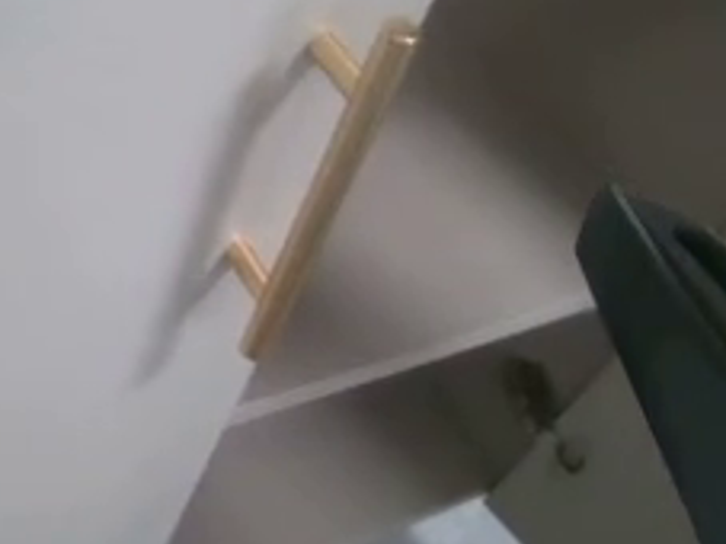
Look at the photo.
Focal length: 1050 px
Query: What's the camera's distance to pixel (x=698, y=120), in mm?
Result: Estimated at 763 millimetres.
Query: How far does the gold bar handle at (x=315, y=203) lie from the point of view of this shot, in mm?
Result: Estimated at 368 millimetres.
Query: How far is pixel (x=551, y=465) located from the gold bar handle at (x=315, y=203), in mm?
Result: It comes to 591 millimetres.
Query: How far would I have to move to get from pixel (x=276, y=36) to pixel (x=27, y=88) in a straight line, in mm?
Result: About 75 millimetres apart.
Query: What is the depth value of pixel (x=276, y=36), in mm?
Result: 293 millimetres from the camera.
